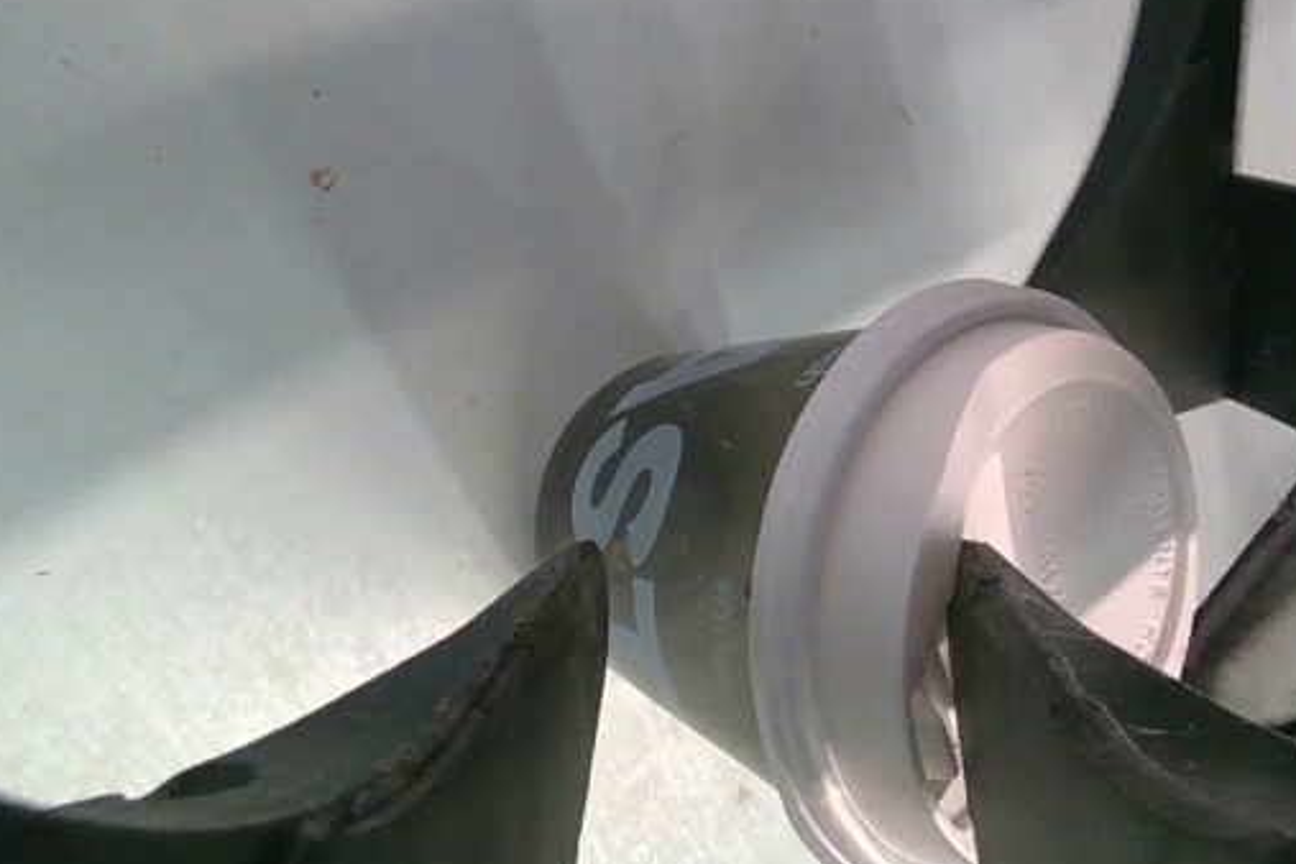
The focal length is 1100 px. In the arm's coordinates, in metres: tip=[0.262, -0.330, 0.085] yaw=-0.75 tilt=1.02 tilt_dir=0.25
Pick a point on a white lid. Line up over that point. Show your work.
White lid: pixel (985, 430)
Going straight down, the gripper lands at: (773, 567)
Error right in the image ≈ 0.016 m
Error up in the image ≈ 0.019 m
Image right, in the arm's axes = (cos(yaw), sin(yaw)) = (cos(-0.75), sin(-0.75)) = (0.732, -0.682)
Image up, in the arm's axes = (-sin(yaw), cos(yaw)) = (0.682, 0.732)
Move = error right × image right + error up × image up = 0.016 × (0.732, -0.682) + 0.019 × (0.682, 0.732) = (0.025, 0.003) m
Target = tip + move = (0.262, -0.330) + (0.025, 0.003) = (0.287, -0.327) m
Length of the move = √(0.025² + 0.003²) = 0.025 m
Lined up before moving (within 0.02 m)? 0.025 ≥ 0.02, so no
